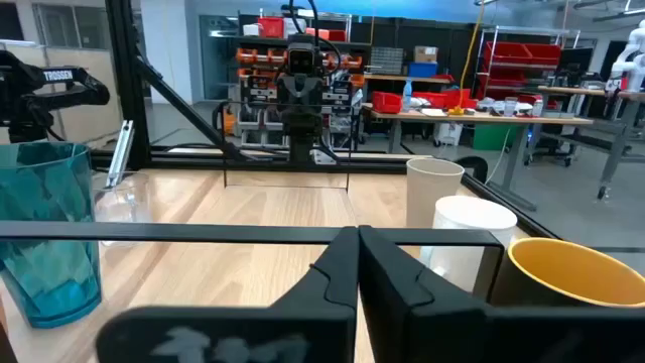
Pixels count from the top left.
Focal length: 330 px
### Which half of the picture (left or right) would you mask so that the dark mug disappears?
right

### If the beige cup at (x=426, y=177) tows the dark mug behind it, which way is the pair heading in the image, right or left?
left

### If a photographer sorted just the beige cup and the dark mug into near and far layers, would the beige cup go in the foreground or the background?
the background

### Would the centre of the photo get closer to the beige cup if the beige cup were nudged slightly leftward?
yes

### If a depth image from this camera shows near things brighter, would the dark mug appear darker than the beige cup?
no

